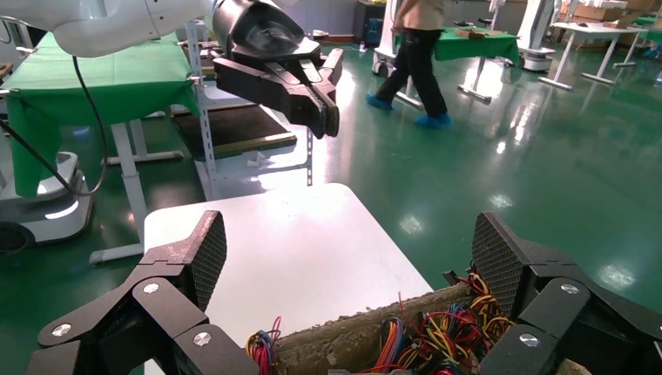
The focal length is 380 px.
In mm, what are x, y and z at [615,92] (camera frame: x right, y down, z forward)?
(3214, -1068, 4352)

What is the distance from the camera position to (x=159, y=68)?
1.522 m

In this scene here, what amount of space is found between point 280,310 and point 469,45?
12.245ft

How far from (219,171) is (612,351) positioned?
173.6cm

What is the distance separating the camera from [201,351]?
76 mm

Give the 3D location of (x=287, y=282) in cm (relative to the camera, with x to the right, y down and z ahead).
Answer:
(-9.2, 20.3, 80.0)

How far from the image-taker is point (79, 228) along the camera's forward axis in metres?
1.747

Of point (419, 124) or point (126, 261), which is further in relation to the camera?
point (419, 124)

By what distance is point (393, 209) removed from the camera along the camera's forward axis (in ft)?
7.191

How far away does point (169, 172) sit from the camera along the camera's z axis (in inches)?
92.26

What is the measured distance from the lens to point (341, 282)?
802 mm

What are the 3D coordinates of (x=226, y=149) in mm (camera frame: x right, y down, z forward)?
(-481, -174, 1749)

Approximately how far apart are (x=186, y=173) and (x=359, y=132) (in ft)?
4.689

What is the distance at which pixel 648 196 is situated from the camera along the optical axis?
2.437 m

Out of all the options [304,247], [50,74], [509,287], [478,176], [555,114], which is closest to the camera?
[509,287]

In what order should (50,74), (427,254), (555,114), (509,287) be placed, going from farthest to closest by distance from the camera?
1. (555,114)
2. (427,254)
3. (50,74)
4. (509,287)

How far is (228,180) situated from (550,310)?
1.736 metres

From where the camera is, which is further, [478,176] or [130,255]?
[478,176]

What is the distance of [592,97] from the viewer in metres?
4.189

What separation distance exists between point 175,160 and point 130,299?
2.574 meters

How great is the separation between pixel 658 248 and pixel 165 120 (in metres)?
3.332

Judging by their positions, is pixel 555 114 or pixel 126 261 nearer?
pixel 126 261

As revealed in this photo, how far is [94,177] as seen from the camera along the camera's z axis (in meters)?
2.257
